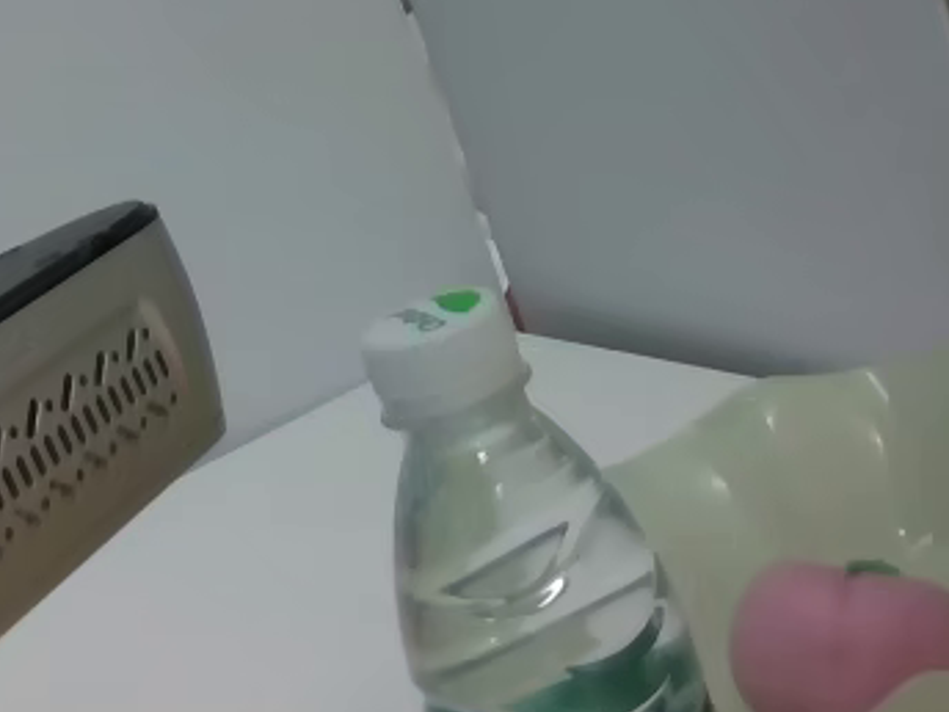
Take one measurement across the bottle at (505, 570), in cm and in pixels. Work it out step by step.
Physical size ≈ 5.3 cm
Edges: (400, 607), (634, 525)
Size in the image = √((634 − 400)² + (607 − 525)²) = 248 px
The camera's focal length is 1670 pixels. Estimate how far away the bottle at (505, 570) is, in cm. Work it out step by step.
Distance from the camera = focal length × physical size / size in the image = 1670 × 5.3 / 248 = 35.7 cm
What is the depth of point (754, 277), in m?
0.74
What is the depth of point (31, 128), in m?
0.86
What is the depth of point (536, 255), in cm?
91.7
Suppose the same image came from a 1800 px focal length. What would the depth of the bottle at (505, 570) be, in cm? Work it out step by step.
Distance from the camera = focal length × physical size / size in the image = 1800 × 5.3 / 248 = 38.5 cm
